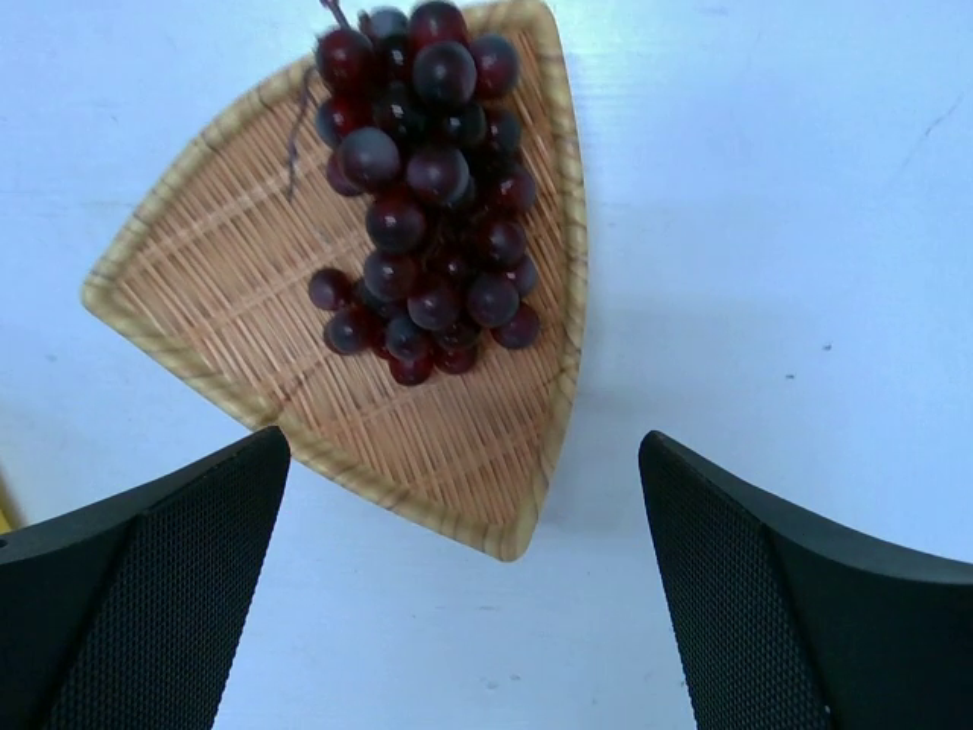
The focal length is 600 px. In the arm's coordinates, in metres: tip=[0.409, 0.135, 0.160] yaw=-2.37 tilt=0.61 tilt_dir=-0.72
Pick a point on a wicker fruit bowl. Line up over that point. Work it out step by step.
Wicker fruit bowl: at (213, 289)
Going straight down, the gripper lands at: (487, 332)
Offset right in the picture ≈ -0.125 m
Offset up in the picture ≈ 0.018 m
Picture right, in the arm's axes = (cos(yaw), sin(yaw)) = (cos(-2.37), sin(-2.37)) = (-0.717, -0.697)
Picture up, in the arm's axes = (-sin(yaw), cos(yaw)) = (0.697, -0.717)
Move = offset right × picture right + offset up × picture up = -0.125 × (-0.717, -0.697) + 0.018 × (0.697, -0.717) = (0.102, 0.074) m
Target = tip + move = (0.409, 0.135) + (0.102, 0.074) = (0.511, 0.209) m
Distance to move = √(0.102² + 0.074²) = 0.126 m
Lined up already (within 0.02 m)? 0.126 ≥ 0.02, so no
